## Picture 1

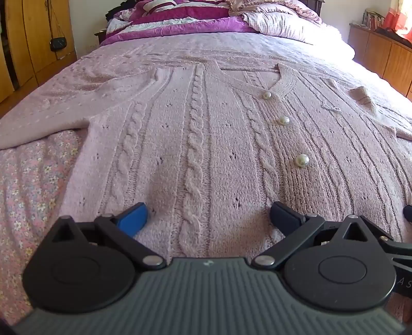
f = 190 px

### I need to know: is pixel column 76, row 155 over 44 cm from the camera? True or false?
False

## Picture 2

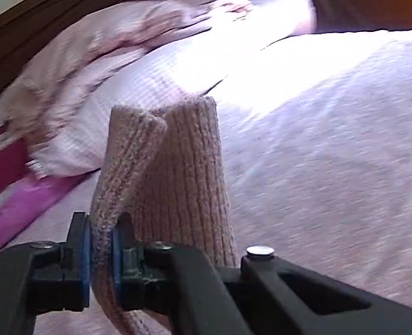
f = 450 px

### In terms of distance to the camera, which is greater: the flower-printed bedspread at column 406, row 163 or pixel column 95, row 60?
Pixel column 95, row 60

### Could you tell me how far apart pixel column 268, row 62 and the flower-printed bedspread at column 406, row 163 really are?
About 86 cm

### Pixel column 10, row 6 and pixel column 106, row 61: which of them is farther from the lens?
Pixel column 10, row 6

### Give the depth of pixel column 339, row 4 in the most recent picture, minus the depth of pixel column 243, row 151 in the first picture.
231 cm

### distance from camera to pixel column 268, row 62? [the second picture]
About 131 cm

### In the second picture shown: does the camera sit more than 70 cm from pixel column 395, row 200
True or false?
False

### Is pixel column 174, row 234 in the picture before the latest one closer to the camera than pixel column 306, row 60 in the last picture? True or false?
True

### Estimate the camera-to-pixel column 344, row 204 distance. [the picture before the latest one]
About 14 cm

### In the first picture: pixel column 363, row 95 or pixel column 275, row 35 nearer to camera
Pixel column 363, row 95

